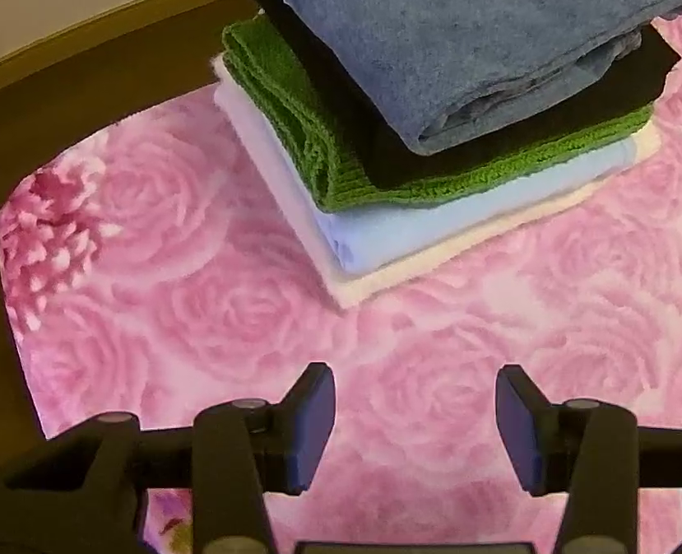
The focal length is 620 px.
Input: Is it the spot at pixel column 639, row 222 or the spot at pixel column 391, row 34 that's farther from the camera?
1) the spot at pixel column 391, row 34 2) the spot at pixel column 639, row 222
Output: 2
Input: Estimate, in the real 3D scene, the distance from the spot at pixel column 136, row 254 to the spot at pixel column 441, row 160.
1) 9.4 inches 2) 4.5 inches
Output: 1
Input: Give me the depth of the spot at pixel column 526, row 181.
1) 4.0 inches 2) 2.0 inches 3) 8.0 inches 4) 16.2 inches
Output: 4
